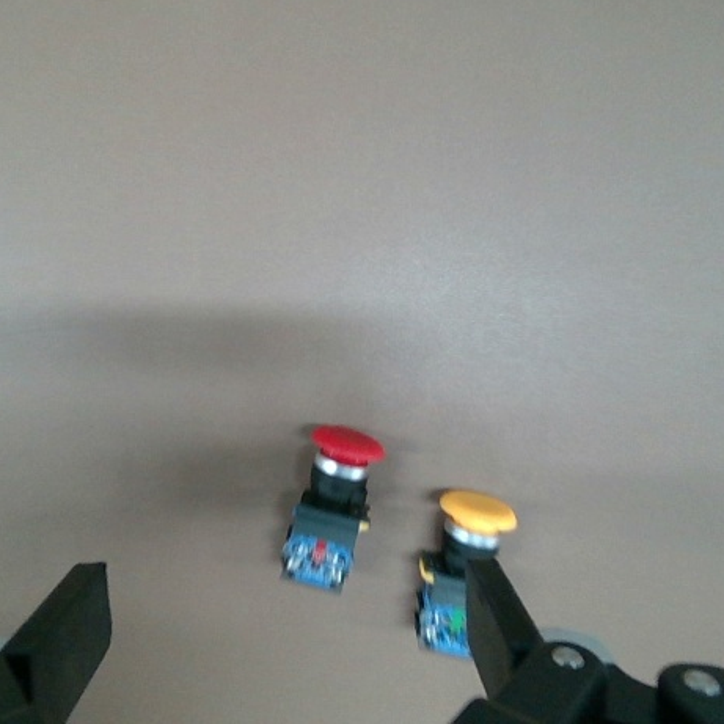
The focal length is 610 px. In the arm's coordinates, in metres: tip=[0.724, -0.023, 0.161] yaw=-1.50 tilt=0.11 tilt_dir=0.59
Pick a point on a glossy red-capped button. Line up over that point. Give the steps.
Glossy red-capped button: at (346, 445)
Going straight down, the gripper lands at: (318, 462)
Error right in the image: about 0.014 m
Error up in the image: about 0.009 m
Image right, in the arm's axes = (cos(yaw), sin(yaw)) = (cos(-1.50), sin(-1.50)) = (0.071, -0.997)
Image up, in the arm's axes = (-sin(yaw), cos(yaw)) = (0.997, 0.071)
Move = error right * image right + error up * image up = 0.014 * (0.071, -0.997) + 0.009 * (0.997, 0.071) = (0.010, -0.013) m
Target = tip + move = (0.724, -0.023) + (0.010, -0.013) = (0.734, -0.036) m
Length of the move = sqrt(0.010^2 + (-0.013)^2) = 0.016 m
Lined up to begin with (within 0.02 m)? 0.016 < 0.02, so yes
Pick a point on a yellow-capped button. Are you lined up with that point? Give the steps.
Yellow-capped button: at (478, 512)
Going straight down, the gripper lands at: (318, 462)
Error right in the image: about 0.078 m
Error up in the image: about -0.025 m
Image right, in the arm's axes = (cos(yaw), sin(yaw)) = (cos(-1.50), sin(-1.50)) = (0.071, -0.997)
Image up, in the arm's axes = (-sin(yaw), cos(yaw)) = (0.997, 0.071)
Move = error right * image right + error up * image up = 0.078 * (0.071, -0.997) + (-0.025) * (0.997, 0.071) = (-0.019, -0.080) m
Target = tip + move = (0.724, -0.023) + (-0.019, -0.080) = (0.705, -0.103) m
Length of the move = sqrt((-0.019)^2 + (-0.080)^2) = 0.082 m
Lined up (within 0.02 m)? 0.082 >= 0.02, so no
